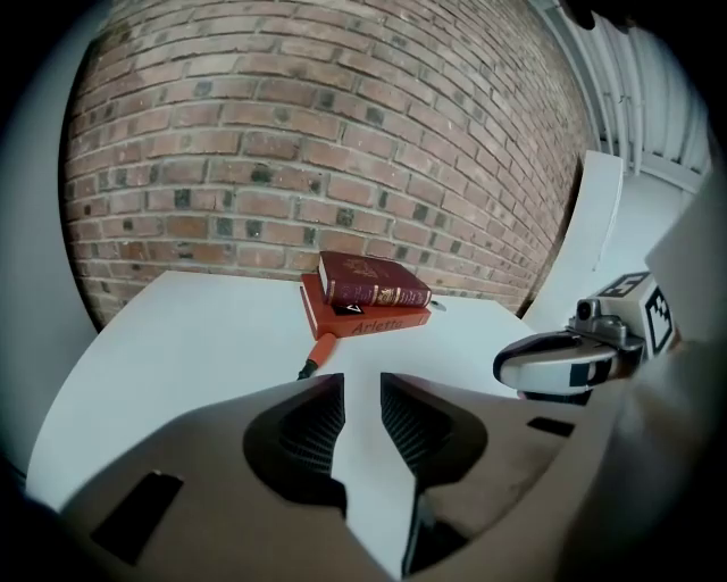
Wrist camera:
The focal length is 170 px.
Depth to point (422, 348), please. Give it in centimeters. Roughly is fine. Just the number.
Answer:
31
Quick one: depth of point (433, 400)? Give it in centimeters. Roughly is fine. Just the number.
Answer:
6
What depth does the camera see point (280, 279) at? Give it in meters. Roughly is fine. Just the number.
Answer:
0.39
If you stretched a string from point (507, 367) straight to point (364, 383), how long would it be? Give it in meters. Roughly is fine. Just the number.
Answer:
0.17
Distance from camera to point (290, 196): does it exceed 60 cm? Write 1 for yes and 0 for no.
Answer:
0
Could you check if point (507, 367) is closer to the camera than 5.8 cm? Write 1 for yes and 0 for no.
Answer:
0
